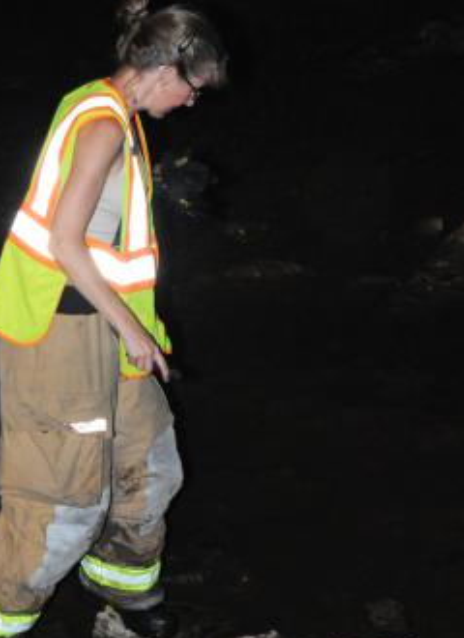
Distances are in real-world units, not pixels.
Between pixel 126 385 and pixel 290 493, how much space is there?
8.56 ft

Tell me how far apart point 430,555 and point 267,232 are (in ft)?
19.0

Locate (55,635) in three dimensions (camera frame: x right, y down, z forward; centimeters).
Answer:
(-53, 94, 944)

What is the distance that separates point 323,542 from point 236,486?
2.50ft

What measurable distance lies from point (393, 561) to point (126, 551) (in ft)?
4.64

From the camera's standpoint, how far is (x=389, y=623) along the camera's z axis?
31.8ft

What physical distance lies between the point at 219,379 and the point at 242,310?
53.8 inches

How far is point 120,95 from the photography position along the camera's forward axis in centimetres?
780

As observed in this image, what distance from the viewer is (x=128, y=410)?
28.6ft

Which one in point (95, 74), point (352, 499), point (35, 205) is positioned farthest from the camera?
point (95, 74)

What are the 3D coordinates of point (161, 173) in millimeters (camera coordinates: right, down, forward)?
(-280, -579, 12590)

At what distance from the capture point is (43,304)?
805 cm

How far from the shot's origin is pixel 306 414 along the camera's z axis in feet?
40.3

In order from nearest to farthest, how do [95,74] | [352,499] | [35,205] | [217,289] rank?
[35,205] < [352,499] < [217,289] < [95,74]

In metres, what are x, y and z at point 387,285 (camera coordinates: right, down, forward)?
(0.73, -0.16, 14.78)

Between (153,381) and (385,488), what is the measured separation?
2589mm

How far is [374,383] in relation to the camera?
12816 mm

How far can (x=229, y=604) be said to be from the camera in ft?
32.4

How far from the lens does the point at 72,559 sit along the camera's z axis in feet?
28.5

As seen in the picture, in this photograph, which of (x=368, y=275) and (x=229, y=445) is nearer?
(x=229, y=445)

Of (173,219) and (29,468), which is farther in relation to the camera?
(173,219)

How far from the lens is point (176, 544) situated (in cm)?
1055

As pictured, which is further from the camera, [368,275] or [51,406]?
[368,275]
